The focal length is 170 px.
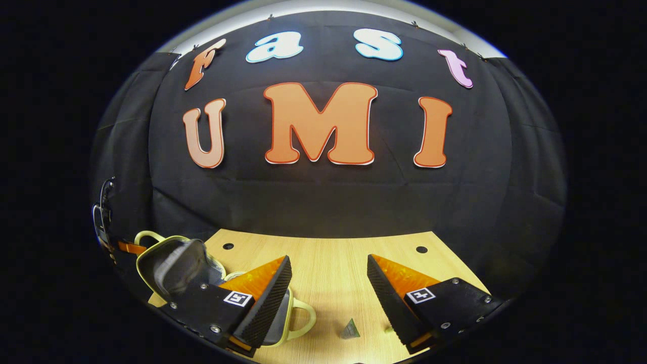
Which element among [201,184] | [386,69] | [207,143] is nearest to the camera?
[386,69]

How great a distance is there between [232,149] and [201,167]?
0.661ft

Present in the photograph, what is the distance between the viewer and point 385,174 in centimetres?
54.8

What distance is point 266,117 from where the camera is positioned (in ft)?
1.564

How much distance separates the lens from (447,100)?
0.410m

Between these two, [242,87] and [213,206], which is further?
[213,206]

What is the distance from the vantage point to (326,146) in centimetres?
51.2

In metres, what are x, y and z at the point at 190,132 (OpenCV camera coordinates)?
(-0.577, -0.267, 0.492)

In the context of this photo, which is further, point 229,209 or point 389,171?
point 229,209

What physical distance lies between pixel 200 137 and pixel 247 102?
27.7cm

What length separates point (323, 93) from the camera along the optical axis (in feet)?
1.437

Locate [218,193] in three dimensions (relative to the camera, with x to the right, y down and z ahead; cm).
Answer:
(-46.5, 3.1, 61.3)

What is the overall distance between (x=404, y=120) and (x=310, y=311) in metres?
0.721

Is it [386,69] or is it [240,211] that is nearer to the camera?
[386,69]

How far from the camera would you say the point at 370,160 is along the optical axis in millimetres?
528

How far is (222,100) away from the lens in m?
0.442

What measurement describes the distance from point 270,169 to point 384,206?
46.0cm

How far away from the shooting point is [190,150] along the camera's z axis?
527mm

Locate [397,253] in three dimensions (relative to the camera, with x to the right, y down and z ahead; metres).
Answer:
(0.294, 0.301, 0.566)

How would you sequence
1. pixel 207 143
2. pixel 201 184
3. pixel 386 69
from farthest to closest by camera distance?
pixel 201 184 > pixel 207 143 > pixel 386 69

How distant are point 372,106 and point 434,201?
19.88 inches

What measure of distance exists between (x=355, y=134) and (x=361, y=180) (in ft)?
0.593

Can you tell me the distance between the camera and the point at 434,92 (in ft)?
1.330
